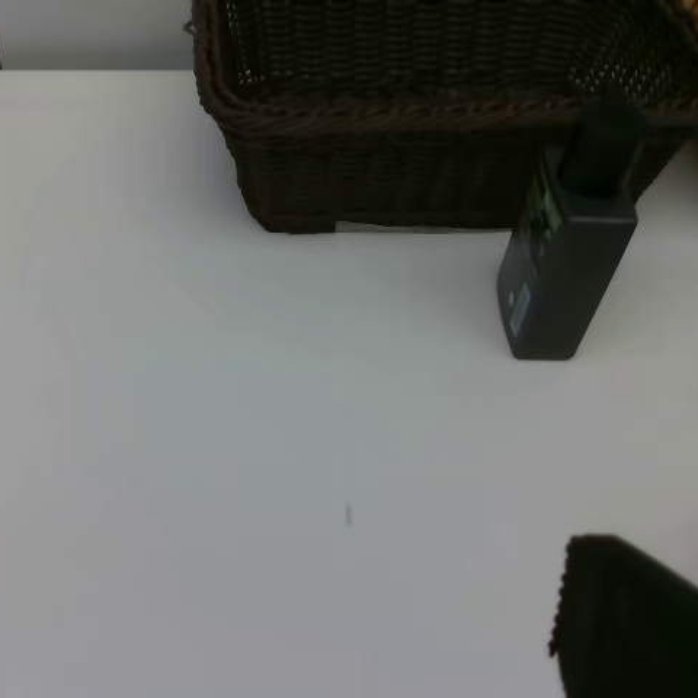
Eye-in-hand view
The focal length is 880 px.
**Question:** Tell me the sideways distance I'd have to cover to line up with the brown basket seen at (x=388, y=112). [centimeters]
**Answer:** From here, 7.2 centimetres right.

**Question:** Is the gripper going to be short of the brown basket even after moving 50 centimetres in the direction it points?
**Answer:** no

